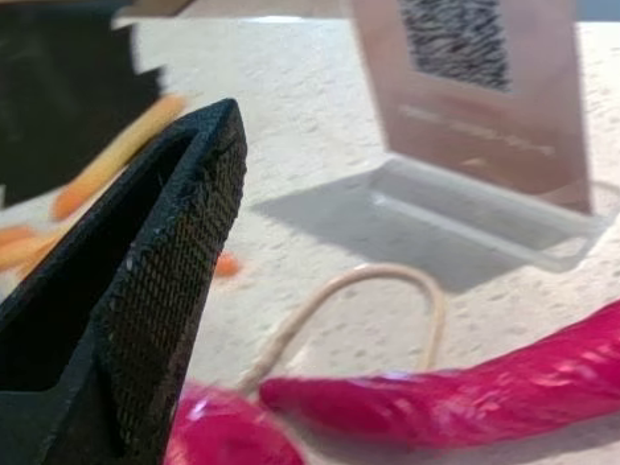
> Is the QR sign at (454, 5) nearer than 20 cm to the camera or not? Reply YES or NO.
NO
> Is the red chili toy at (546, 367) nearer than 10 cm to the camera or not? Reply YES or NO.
NO
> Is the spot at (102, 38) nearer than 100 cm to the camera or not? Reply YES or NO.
YES
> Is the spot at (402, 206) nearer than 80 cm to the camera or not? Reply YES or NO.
YES
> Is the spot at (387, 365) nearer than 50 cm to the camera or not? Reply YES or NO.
YES
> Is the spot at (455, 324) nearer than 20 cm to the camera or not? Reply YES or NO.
NO
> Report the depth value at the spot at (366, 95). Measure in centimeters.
42.9 cm
